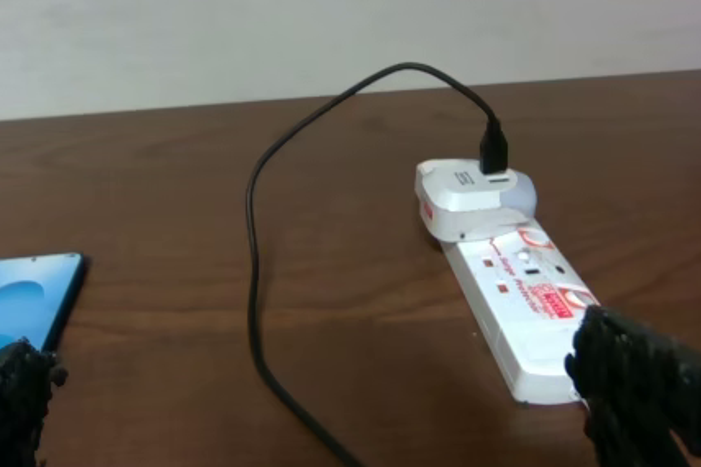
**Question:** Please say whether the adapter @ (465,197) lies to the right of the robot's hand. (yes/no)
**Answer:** Yes

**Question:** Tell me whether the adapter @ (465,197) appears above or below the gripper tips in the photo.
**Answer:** Above

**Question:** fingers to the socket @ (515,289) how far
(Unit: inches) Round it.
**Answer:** 9 in

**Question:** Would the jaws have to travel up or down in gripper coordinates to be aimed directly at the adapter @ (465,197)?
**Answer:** Down

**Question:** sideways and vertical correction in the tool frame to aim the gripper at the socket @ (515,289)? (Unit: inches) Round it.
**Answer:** Right 5 in and down 4 in

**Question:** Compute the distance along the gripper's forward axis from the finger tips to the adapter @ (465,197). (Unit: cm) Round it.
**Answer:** 22 cm

